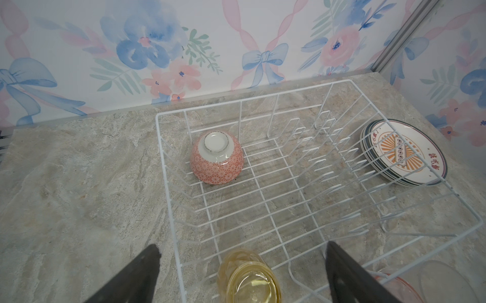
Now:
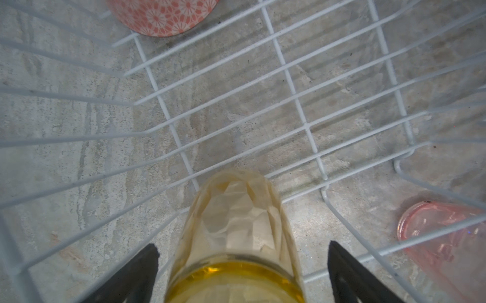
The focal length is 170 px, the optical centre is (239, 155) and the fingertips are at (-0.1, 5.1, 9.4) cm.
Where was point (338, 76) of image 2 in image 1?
[288, 206]
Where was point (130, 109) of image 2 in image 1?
[185, 214]
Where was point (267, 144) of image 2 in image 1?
[256, 237]
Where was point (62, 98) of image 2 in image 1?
[148, 204]
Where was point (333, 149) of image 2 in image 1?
[290, 241]
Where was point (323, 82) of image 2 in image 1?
[282, 209]
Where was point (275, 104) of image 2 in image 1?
[260, 217]
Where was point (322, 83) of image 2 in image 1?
[281, 209]
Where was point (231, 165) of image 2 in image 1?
[238, 247]
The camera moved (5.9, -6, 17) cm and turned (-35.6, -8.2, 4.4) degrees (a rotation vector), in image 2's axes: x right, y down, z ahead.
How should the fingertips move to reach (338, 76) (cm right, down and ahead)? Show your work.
Same point in image 1: (288, 206)
Lens distortion: small
Without the rotation = (288, 206) rotated by (35.6, 8.2, -4.4) degrees = (317, 91)
Disparity in x = 317 - 338 = -21 px
Pixels from centre = 317 - 239 = 78 px
Depth = (focal length · move right - pixels from centre · move ahead) / disparity = (170 · 5.9 - 78 · 17) / (-21) = (1003 - 1326) / (-21) = -323 / (-21) = 15.4 cm
Right of the camera ≈ 9.0 cm
Down from the camera ≈ -6.7 cm
From the fingertips = (right, down, depth) - fingertips = (9.0, -6.7, 15.4) - (-0.1, 5.1, 9.4) = (9.1, -11.8, 6.0) cm
Would the fingertips close on that exact spot? no
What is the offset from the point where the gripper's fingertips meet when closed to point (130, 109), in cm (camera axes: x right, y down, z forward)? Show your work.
Same point in image 1: (185, 214)
Lens distortion: small
Without the rotation = (185, 214) rotated by (35.6, 8.2, -4.4) degrees = (213, 107)
Disparity in x = 213 - 130 = 83 px
Pixels from centre = 213 - 239 = -26 px
Depth = (focal length · move right - pixels from centre · move ahead) / disparity = (170 · 5.9 - (-26) · 17) / 83 = (1003 - (-442)) / 83 = 1445 / 83 = 17.4 cm
Right of the camera ≈ -11.2 cm
Down from the camera ≈ -4.4 cm
From the fingertips = (right, down, depth) - fingertips = (-11.2, -4.4, 17.4) - (-0.1, 5.1, 9.4) = (-11.1, -9.5, 8.0) cm
Would the fingertips close on that exact spot? no
